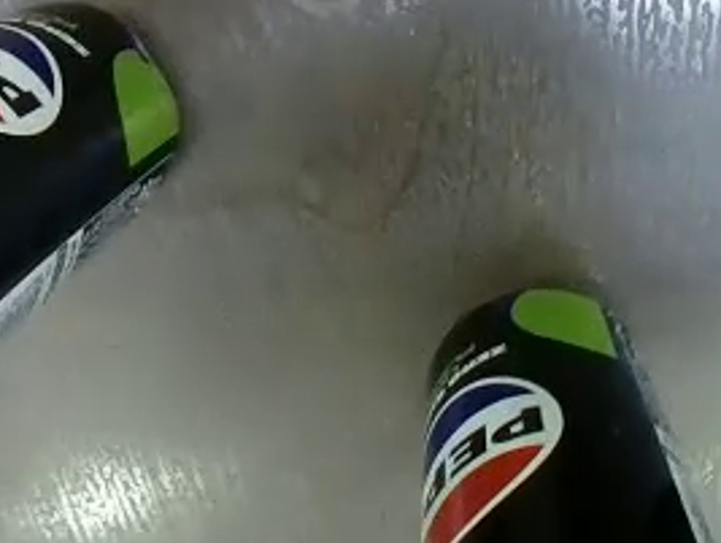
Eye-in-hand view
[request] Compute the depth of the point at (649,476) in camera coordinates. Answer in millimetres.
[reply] About 149 mm
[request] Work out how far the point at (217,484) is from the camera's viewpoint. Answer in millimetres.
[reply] About 256 mm
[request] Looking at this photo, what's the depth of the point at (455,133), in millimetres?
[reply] About 213 mm
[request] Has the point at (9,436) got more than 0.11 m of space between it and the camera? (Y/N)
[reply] Y
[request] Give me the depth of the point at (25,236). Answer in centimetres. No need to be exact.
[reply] About 14 cm
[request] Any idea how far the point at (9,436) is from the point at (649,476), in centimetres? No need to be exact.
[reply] About 18 cm
